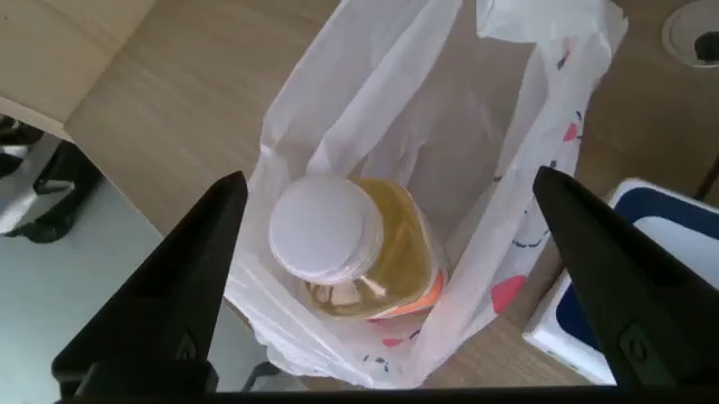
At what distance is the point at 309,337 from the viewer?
206mm

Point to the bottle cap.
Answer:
[320, 229]

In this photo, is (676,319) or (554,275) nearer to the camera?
(676,319)

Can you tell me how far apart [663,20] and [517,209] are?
23.1cm

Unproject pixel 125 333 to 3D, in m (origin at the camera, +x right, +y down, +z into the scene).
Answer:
(-0.043, 0.025, 0.067)

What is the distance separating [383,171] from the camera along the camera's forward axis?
0.297m

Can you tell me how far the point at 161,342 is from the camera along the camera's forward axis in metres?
0.067

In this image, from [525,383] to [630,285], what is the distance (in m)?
0.193

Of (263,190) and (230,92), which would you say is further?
(230,92)

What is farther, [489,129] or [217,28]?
[217,28]

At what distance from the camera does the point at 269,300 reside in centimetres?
21.8

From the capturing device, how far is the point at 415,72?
275 mm

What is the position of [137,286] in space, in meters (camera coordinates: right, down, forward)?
(-0.047, 0.018, 0.077)

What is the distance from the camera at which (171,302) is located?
74 millimetres

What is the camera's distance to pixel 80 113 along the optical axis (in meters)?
0.481

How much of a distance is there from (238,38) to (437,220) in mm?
329

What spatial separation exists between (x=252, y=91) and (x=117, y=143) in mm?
185

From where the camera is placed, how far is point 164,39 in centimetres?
47.8
